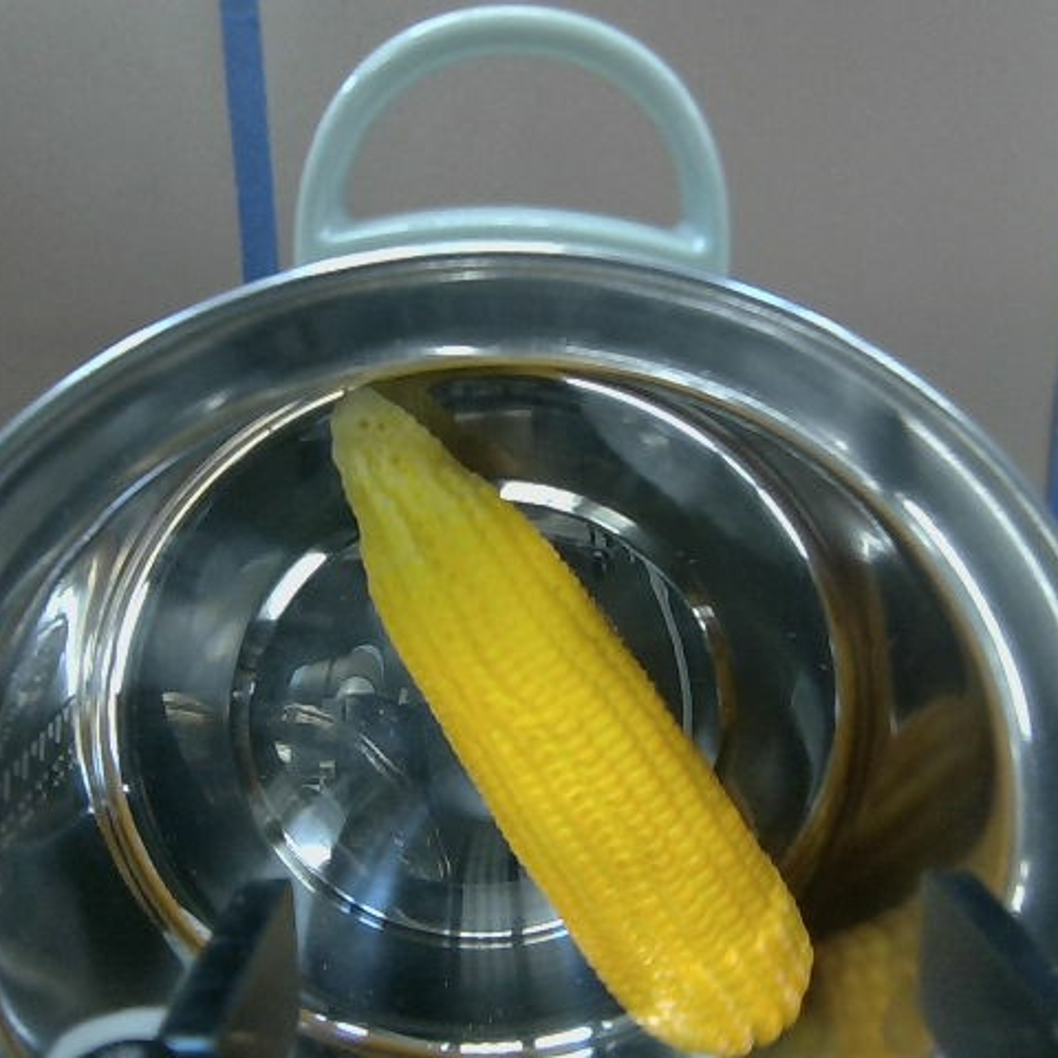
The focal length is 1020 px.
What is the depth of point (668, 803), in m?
0.228
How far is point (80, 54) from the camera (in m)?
0.267
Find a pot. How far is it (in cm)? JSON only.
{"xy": [128, 699], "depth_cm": 25.5}
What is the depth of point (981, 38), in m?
0.282
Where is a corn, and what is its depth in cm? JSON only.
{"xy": [613, 814], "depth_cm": 22.3}
